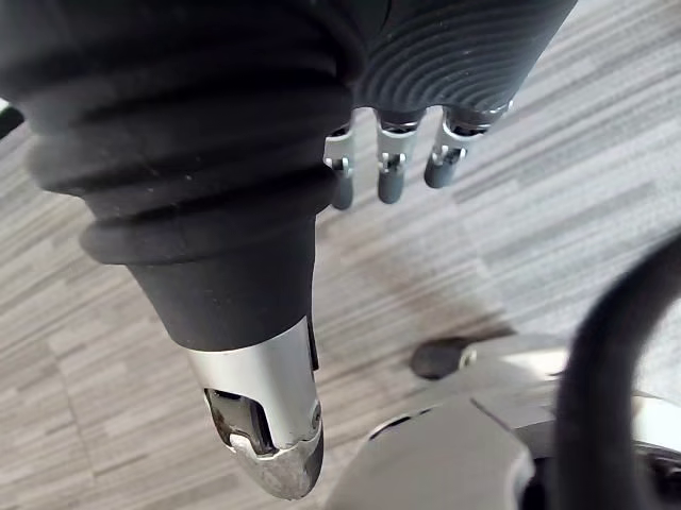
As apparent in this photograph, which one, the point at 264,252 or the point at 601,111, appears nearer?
the point at 264,252

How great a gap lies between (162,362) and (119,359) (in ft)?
0.425

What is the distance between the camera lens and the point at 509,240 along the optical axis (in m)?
0.564

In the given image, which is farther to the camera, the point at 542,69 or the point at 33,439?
the point at 33,439

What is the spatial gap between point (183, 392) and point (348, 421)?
1.270 ft

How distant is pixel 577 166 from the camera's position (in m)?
0.542

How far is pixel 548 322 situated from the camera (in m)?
0.541

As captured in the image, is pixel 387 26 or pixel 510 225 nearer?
pixel 387 26

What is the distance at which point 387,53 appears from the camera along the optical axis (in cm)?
7.1

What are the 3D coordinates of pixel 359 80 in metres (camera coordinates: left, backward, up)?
(-0.006, -0.069, 0.040)

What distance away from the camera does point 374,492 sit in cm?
16.0

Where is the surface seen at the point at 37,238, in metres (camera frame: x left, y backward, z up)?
(0.822, -0.893, 0.078)

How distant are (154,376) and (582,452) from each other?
870mm

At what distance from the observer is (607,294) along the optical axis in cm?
7.2

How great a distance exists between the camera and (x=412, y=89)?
0.085m

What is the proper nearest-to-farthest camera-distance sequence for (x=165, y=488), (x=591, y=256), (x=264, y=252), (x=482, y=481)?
(x=264, y=252) → (x=482, y=481) → (x=591, y=256) → (x=165, y=488)

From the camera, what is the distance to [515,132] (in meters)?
0.569

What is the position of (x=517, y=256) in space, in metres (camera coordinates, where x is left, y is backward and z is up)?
(-0.323, -0.559, 0.017)

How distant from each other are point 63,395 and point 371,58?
3.674ft

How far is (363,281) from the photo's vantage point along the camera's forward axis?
2.072 ft

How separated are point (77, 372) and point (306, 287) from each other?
3.407 feet

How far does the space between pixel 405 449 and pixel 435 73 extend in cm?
17.7

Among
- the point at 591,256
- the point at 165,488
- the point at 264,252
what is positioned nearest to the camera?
the point at 264,252
